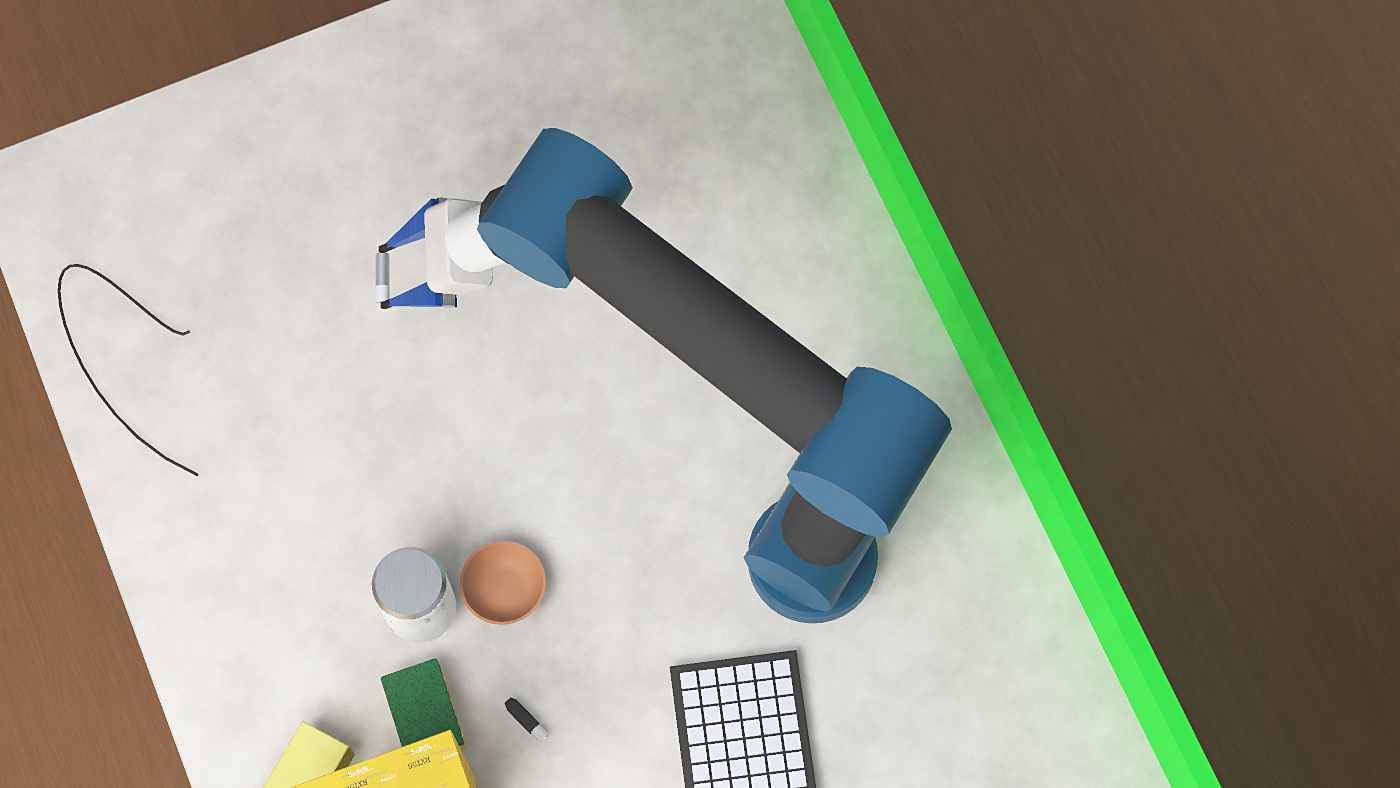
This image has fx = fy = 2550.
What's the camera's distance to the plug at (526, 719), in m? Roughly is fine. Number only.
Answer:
2.6
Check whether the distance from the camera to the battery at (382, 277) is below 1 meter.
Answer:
No.
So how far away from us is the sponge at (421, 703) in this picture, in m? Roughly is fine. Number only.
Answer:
2.6
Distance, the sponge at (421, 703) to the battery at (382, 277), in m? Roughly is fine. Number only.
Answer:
0.4
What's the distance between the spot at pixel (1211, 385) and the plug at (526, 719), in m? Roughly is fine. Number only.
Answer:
1.3
